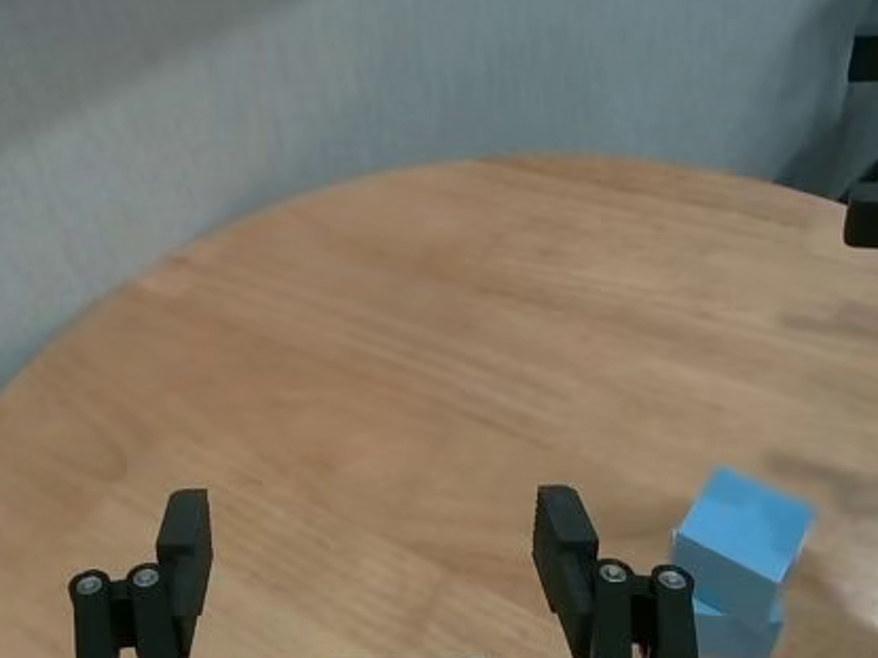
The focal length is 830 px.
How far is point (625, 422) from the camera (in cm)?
38.5
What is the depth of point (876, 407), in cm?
36.6
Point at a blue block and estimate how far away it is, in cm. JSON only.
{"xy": [741, 536], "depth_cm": 24.4}
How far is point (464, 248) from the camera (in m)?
0.493
